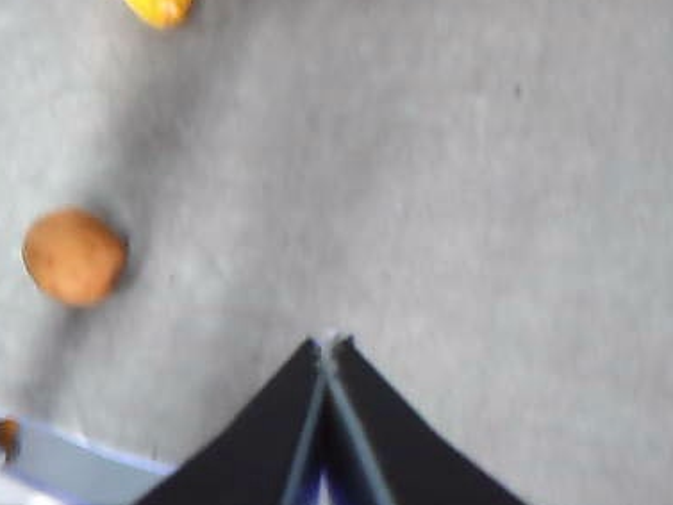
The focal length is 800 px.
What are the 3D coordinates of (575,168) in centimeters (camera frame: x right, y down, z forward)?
(12.5, -4.4, 42.0)

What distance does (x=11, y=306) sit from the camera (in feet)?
2.195

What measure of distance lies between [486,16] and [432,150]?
0.279 ft

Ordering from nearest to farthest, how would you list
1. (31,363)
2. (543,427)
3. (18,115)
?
(543,427) < (31,363) < (18,115)

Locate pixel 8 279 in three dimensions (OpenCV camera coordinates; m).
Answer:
(-0.275, 0.022, 0.678)

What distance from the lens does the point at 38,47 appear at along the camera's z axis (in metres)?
0.728

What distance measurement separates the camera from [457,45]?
474 mm

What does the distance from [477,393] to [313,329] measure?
0.373ft

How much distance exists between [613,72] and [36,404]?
47.7 centimetres

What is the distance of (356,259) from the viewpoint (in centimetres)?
48.6

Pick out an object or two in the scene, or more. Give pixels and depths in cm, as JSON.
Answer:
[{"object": "potato", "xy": [75, 256], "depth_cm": 56.1}]

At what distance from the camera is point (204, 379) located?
0.536 meters

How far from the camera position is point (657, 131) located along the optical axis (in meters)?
0.400

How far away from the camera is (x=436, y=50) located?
0.482 metres

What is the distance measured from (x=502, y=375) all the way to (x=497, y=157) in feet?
0.390

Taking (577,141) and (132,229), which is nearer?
(577,141)

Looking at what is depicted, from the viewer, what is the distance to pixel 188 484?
0.086m

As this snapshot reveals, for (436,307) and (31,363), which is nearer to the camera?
(436,307)
